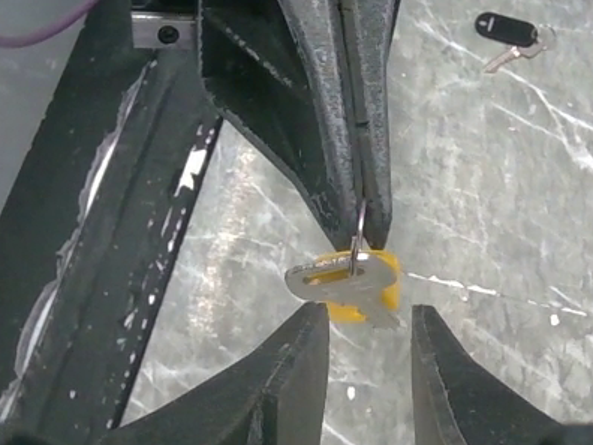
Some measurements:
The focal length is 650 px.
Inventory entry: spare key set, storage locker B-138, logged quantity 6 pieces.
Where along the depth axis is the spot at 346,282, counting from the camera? 15.5 centimetres
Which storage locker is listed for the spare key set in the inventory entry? The spare key set is listed under storage locker B-138.
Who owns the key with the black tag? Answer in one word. Unknown
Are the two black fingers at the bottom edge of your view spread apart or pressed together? They are spread apart, with a gap between them.
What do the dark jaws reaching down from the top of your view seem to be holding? They seem to be holding the thin metal ring of a key that has a yellow tag behind it.
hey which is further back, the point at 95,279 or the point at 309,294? the point at 95,279
